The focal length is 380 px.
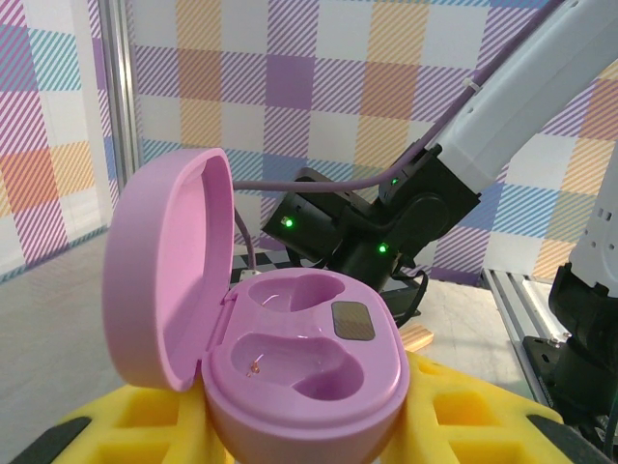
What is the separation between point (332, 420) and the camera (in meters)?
0.057

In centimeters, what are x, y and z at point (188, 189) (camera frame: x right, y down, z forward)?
(-2.7, -1.0, 8.9)

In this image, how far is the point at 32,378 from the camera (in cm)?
38.4

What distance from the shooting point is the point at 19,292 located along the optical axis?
1.718ft

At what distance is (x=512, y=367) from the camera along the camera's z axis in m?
0.455

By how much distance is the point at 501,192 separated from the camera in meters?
0.655

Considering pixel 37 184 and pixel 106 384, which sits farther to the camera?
pixel 37 184

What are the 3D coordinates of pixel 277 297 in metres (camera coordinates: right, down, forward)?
(-0.007, 0.016, 0.098)

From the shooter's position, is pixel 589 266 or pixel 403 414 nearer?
pixel 403 414

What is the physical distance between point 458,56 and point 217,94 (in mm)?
426

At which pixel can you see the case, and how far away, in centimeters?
(309,362), 7.4 centimeters

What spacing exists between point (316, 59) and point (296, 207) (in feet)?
1.426

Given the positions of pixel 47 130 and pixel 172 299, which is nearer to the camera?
pixel 172 299

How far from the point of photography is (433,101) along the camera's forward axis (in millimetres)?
632

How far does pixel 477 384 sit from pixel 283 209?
0.259 m

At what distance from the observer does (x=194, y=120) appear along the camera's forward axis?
2.450ft

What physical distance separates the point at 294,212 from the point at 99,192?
59.3 cm

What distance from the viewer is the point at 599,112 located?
58.3 centimetres
